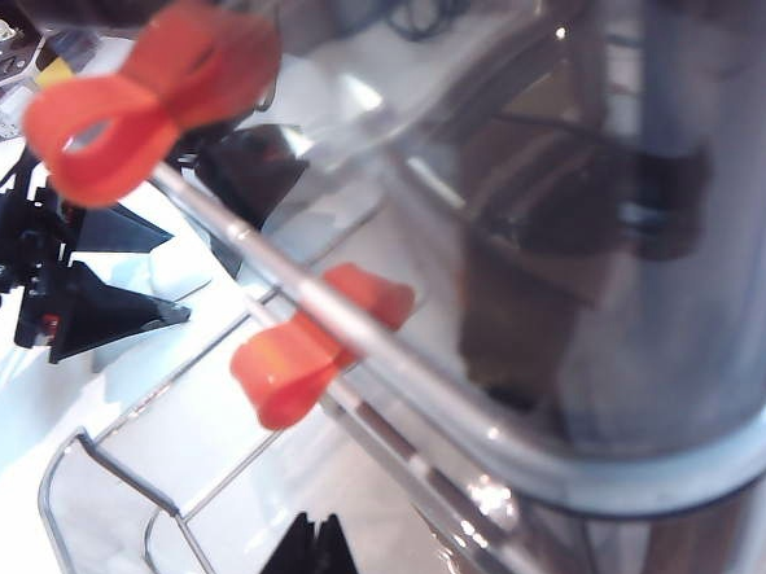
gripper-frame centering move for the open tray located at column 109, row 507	Left by 6.5 centimeters and down by 5.1 centimeters
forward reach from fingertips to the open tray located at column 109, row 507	4.7 centimeters
